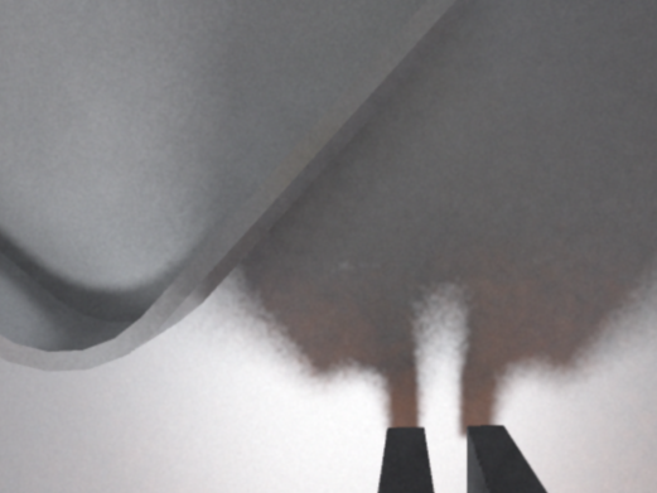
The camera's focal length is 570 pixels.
TCP centering move for the surface at (492,24): Right: 1.1 centimetres, up: 9.1 centimetres.
gripper-frame in-plane end effector move to the surface at (262,35): Left: 3.8 centimetres, up: 8.7 centimetres.
required lateral move for the surface at (545,443): Right.
